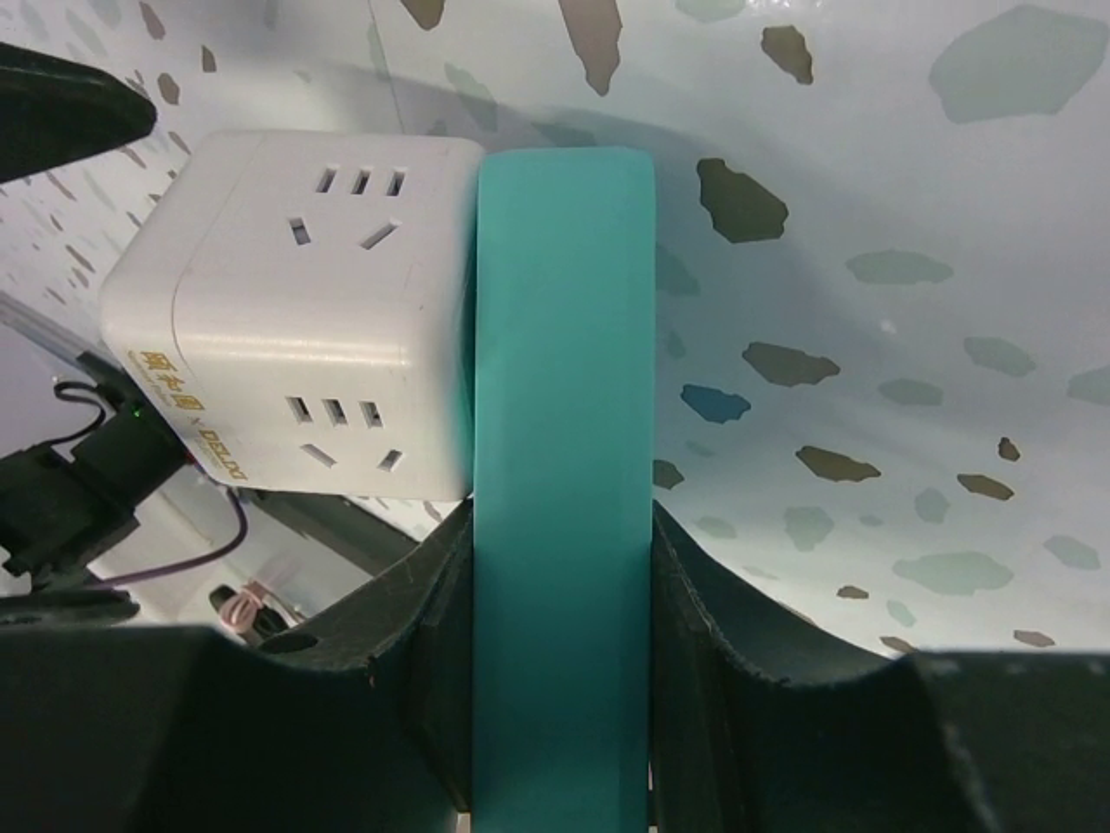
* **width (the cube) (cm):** 6
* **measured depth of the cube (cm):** 10
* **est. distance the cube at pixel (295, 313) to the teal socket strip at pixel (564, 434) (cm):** 5
